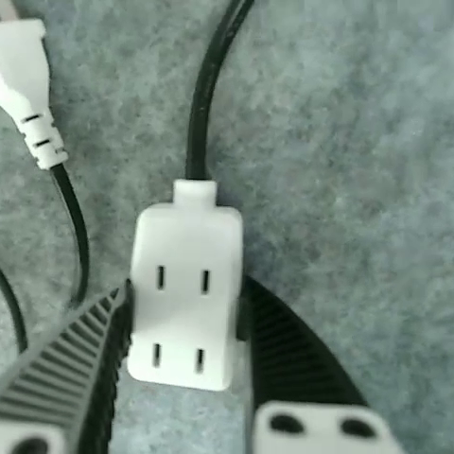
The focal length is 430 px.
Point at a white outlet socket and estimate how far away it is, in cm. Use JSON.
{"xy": [185, 313], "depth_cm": 11.3}
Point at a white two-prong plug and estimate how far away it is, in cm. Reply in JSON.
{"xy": [1, 57], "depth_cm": 10.7}
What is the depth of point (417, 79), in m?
0.109
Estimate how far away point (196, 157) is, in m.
0.114
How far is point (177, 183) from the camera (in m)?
0.111
